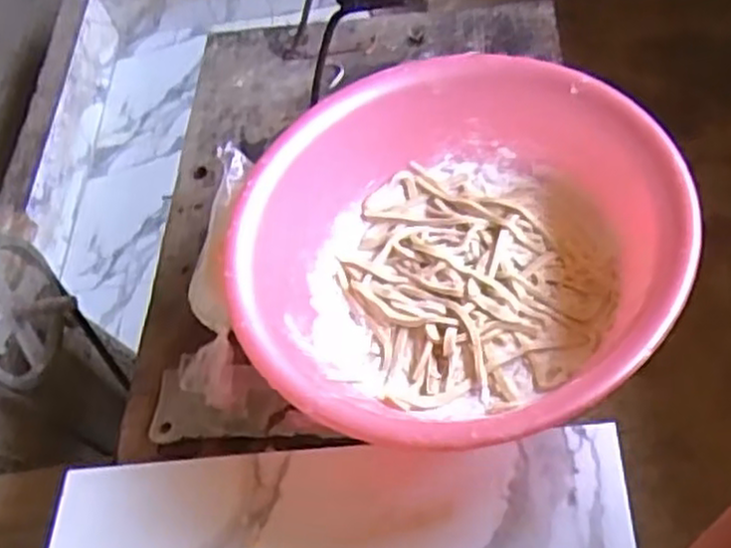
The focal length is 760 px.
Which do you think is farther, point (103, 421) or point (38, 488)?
point (103, 421)

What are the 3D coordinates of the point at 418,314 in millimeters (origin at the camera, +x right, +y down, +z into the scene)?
(55, 39, 760)

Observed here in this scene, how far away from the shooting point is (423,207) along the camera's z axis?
85.3 cm

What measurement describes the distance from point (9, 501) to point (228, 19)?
1884 millimetres

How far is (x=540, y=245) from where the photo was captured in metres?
0.787

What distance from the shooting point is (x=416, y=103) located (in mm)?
829

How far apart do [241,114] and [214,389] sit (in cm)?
40.6

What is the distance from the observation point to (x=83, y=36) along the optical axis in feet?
7.447

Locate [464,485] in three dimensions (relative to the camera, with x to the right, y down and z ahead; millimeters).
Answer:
(88, 182, 663)

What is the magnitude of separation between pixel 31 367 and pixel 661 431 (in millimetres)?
1190

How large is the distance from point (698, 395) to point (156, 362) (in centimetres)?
125.3

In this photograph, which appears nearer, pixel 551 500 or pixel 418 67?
pixel 551 500

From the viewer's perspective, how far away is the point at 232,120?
1.011 metres

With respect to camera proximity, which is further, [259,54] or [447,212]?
[259,54]

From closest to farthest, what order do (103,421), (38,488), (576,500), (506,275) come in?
1. (576,500)
2. (506,275)
3. (38,488)
4. (103,421)

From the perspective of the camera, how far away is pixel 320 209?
836mm

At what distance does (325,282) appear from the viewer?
0.810 meters

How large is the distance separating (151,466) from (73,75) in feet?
5.769

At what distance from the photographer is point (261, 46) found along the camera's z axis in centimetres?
106.1

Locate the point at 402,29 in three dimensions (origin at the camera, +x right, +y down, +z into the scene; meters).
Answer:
(0.053, -0.336, 1.034)

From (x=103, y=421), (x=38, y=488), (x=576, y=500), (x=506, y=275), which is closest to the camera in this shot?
(x=576, y=500)

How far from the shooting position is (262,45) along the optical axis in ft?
3.490

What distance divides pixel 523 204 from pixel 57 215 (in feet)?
5.014
